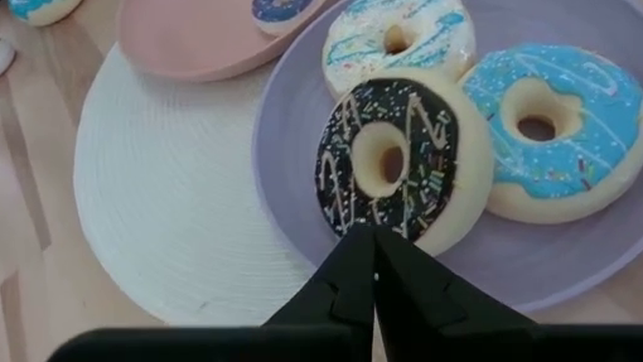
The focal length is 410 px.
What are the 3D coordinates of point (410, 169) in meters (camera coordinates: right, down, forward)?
(0.033, -0.004, 0.151)

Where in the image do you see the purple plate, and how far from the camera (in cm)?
(633, 192), 15.8 cm

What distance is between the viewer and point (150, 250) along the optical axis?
0.784 feet

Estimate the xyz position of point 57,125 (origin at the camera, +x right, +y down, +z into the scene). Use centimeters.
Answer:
(-20.9, -4.4, 32.6)

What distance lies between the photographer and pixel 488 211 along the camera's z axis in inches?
6.71

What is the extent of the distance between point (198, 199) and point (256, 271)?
6.2 cm

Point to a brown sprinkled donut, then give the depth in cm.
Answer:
(400, 173), 16.3 cm

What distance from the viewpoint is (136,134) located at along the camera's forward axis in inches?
11.31

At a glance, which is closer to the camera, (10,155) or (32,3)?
(10,155)

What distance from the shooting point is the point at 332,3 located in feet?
0.83

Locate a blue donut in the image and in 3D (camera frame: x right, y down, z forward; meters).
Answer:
(559, 129), at (0.098, -0.021, 0.166)

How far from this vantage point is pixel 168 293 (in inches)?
8.74

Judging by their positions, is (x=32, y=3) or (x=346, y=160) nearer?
(x=346, y=160)

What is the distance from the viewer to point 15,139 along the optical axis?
33.6cm

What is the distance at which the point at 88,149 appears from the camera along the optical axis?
0.30m

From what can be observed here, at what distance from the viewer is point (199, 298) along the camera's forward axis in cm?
21.5

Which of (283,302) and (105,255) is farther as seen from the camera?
(105,255)

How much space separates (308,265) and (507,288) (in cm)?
8.0

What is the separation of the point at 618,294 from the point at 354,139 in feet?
0.40

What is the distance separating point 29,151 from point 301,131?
236 millimetres
